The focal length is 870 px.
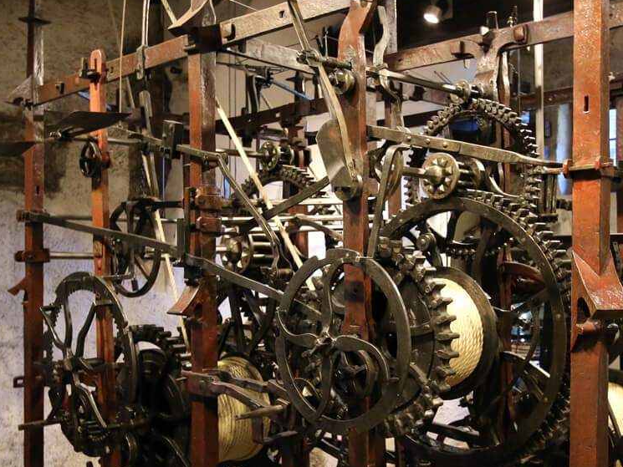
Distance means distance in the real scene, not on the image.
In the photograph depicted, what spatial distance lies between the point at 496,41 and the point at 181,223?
150 cm

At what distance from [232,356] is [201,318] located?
70 centimetres

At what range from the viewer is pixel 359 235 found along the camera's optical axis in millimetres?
2558

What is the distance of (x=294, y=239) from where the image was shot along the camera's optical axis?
4.29m

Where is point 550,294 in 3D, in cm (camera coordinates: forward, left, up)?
(274, -76, -19)

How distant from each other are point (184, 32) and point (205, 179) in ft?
1.61

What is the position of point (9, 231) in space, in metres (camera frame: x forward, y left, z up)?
(5.24, 1.78, 0.00)

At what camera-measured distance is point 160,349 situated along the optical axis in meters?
3.47

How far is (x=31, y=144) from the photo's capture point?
12.6 feet

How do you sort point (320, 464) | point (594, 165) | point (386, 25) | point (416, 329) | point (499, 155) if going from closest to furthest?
point (594, 165), point (416, 329), point (499, 155), point (386, 25), point (320, 464)

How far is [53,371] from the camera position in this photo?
152 inches

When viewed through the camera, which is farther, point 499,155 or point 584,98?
point 499,155

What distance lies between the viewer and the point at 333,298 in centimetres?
263

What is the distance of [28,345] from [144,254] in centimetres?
68

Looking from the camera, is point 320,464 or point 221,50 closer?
point 221,50

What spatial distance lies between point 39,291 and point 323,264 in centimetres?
195

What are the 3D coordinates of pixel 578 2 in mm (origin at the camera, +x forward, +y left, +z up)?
(2151, -652, 563)

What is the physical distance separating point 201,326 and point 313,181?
2.89ft

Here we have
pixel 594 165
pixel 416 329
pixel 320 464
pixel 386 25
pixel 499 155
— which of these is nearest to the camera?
pixel 594 165

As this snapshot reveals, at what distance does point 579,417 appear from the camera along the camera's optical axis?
207cm

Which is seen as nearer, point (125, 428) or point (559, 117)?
point (125, 428)

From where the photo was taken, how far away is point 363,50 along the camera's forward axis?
2.58 m

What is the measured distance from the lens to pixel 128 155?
587cm
